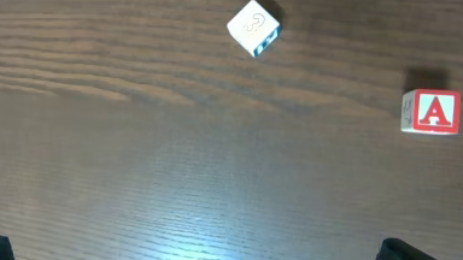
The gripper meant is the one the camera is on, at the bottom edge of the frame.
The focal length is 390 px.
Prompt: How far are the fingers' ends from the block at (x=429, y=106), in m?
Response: The gap is 0.25 meters.

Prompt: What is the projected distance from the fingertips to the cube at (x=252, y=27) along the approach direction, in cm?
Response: Approximately 24 centimeters.

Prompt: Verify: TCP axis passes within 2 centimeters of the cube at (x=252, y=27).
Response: No.

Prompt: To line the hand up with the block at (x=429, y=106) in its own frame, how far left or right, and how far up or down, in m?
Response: It's 0.17 meters to the right and 0.04 meters down.

